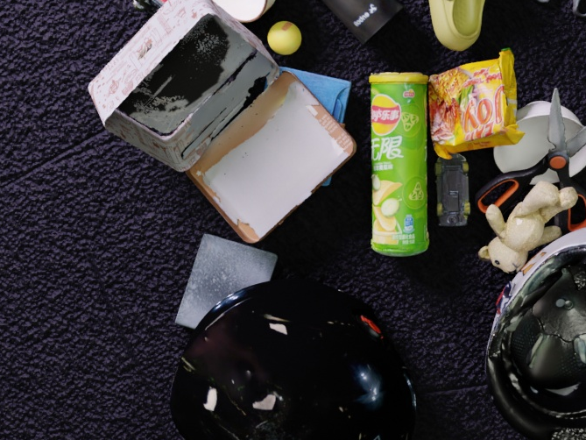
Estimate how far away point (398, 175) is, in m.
0.936
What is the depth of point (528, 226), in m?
0.931
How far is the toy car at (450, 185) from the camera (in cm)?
99.8
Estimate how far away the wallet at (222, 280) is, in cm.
99.6
